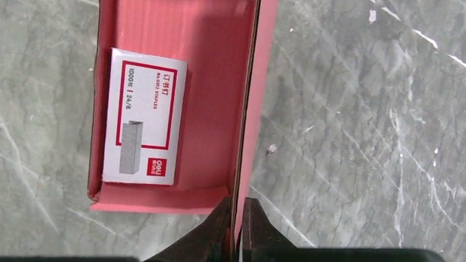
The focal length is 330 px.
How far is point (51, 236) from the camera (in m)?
0.184
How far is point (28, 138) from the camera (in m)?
0.169
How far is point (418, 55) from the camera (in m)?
0.237
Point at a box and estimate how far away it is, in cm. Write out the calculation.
Position in the image: (146, 75)
Edges: (139, 183), (149, 55)
Size in the image = √((149 - 139)² + (183 - 55)²) = 128 px
Real size ≈ 6.6 cm
Distance from the camera = focal length · real size / size in the image = 330 · 6.6 / 128 = 17.0 cm
